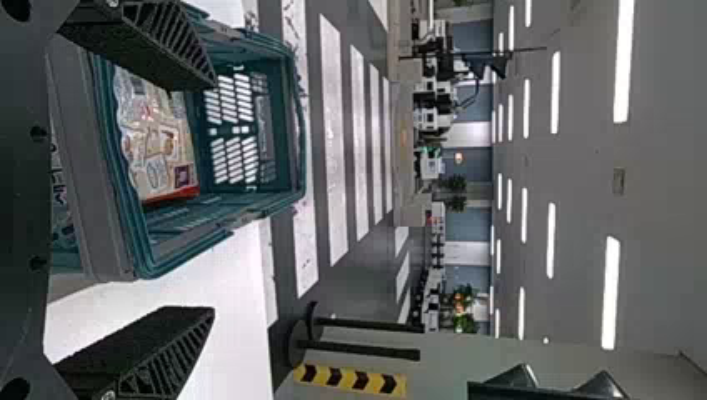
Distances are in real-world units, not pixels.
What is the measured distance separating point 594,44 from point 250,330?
5079mm

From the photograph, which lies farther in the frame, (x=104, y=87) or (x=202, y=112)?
(x=202, y=112)

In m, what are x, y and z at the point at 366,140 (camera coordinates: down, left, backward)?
(-0.737, -0.158, -4.638)

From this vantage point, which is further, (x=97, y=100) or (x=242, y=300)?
(x=242, y=300)

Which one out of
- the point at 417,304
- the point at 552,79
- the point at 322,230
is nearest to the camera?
the point at 322,230

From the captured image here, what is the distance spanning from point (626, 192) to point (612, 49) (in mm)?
1526

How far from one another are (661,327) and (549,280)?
3.320 meters

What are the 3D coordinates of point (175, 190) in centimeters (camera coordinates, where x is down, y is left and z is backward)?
(-0.9, 21.4, -43.3)

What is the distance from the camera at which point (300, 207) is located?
2713 millimetres

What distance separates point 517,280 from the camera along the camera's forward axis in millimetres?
8707

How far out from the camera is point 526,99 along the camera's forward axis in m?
7.932

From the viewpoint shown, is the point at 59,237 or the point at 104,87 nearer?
the point at 104,87

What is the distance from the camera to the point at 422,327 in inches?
109.00

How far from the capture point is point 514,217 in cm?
949.0

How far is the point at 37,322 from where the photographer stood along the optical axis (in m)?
0.125

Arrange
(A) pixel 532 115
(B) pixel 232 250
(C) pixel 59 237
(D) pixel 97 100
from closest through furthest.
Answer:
(D) pixel 97 100
(C) pixel 59 237
(B) pixel 232 250
(A) pixel 532 115

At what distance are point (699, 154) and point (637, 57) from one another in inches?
49.44

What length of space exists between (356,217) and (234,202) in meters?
3.734

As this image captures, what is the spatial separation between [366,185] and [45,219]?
4.529 meters

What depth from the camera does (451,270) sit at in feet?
42.192

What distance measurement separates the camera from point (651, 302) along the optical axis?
295.6 centimetres

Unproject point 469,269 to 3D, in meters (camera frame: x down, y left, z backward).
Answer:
(2.482, -4.045, -12.628)

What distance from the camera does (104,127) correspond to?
0.226 meters
